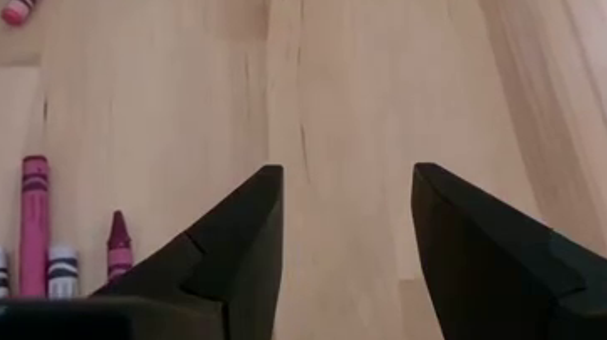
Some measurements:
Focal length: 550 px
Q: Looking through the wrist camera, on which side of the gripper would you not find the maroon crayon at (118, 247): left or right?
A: right
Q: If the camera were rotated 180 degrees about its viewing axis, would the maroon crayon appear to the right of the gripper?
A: yes
